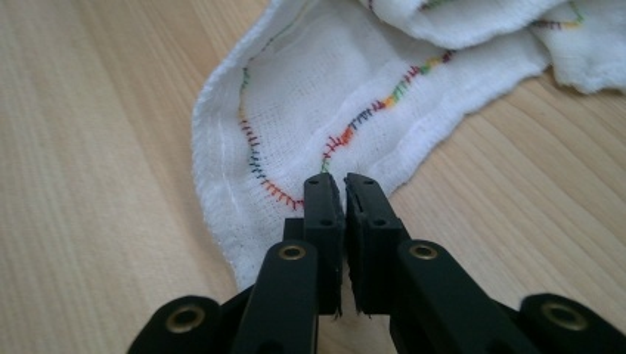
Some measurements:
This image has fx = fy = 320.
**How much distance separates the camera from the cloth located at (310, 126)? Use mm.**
It's roughly 115 mm from the lens.

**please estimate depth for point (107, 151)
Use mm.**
120 mm, roughly.

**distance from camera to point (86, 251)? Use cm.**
Point (86, 251) sits about 10.5 cm away.

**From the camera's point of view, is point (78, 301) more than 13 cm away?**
No

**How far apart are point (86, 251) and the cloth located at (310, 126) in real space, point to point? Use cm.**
Roughly 8.6 cm.

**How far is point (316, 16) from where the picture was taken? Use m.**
Close to 0.126 m.

